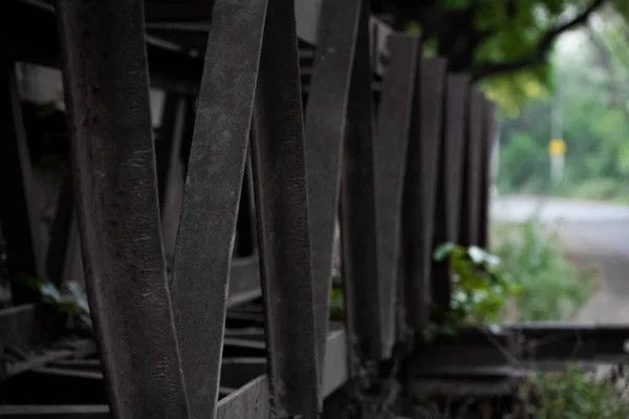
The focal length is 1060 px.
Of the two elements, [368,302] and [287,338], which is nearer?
[287,338]

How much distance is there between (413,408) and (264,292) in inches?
140

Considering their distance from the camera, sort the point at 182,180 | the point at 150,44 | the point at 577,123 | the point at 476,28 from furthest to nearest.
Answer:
the point at 577,123 → the point at 476,28 → the point at 182,180 → the point at 150,44

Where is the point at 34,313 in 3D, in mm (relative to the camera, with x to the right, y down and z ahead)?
(-1180, 439, 4457)

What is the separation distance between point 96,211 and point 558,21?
14954 millimetres

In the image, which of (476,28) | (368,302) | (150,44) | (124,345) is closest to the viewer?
(124,345)

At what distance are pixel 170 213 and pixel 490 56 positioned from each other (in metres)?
9.34

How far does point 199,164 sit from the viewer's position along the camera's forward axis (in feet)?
8.03

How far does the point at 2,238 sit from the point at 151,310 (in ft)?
9.92

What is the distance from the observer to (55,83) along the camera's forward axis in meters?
6.03

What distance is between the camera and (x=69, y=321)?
4.65 m

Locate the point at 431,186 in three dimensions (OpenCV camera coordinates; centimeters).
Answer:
(66, -13, 599)

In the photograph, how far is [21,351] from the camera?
4270mm

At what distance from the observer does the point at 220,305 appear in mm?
2465

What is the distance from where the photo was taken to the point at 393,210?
472 cm

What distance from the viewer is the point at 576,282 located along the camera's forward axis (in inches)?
475

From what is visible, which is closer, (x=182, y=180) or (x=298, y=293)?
(x=298, y=293)

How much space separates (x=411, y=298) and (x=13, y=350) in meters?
2.25

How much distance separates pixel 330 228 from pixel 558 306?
25.1 feet

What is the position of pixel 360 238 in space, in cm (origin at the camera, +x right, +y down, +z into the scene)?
(19, 12, 436)

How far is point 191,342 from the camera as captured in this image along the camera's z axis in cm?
242

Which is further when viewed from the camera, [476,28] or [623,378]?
[476,28]

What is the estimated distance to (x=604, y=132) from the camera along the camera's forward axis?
6488 cm
